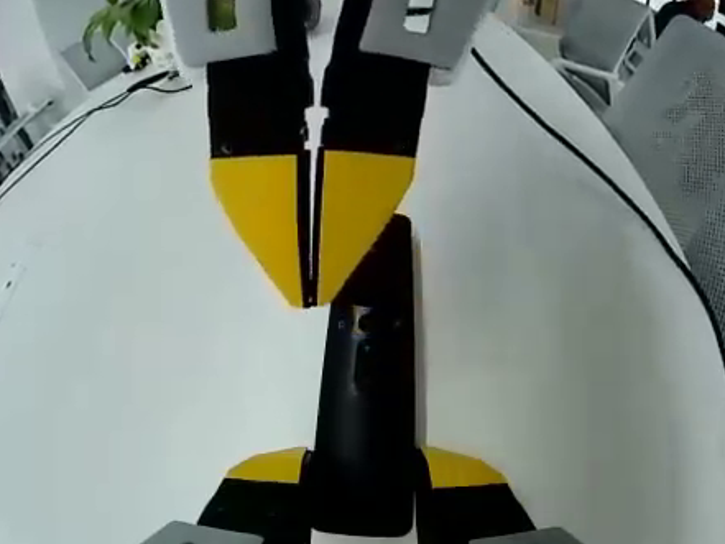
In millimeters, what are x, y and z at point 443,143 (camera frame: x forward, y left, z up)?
(252, -62, 99)

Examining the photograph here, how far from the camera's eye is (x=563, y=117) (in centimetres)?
27.2

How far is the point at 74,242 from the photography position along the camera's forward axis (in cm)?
24.9

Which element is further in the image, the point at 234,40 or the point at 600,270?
the point at 600,270

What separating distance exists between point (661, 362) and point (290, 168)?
0.629ft

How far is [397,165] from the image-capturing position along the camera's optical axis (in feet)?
0.321

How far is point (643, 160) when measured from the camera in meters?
0.320

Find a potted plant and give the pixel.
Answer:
[127, 12]

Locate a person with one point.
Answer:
(696, 12)

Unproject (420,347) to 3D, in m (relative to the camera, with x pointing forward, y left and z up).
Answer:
(0.153, -0.026, -0.034)

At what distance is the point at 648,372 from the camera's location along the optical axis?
0.405 ft

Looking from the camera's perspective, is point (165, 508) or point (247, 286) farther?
point (247, 286)

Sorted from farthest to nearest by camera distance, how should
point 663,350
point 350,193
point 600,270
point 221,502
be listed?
point 600,270, point 663,350, point 350,193, point 221,502

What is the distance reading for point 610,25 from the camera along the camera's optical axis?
0.772m

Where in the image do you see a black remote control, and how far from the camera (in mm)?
(367, 380), 133 mm

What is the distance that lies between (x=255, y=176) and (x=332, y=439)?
98 millimetres

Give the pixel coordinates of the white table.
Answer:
[73,398]

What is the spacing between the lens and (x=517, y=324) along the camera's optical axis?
0.153 m

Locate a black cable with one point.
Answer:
[597,170]

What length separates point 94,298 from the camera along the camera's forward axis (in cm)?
19.9

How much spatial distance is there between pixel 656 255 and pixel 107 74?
83.04 inches

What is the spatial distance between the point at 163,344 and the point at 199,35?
0.518 ft
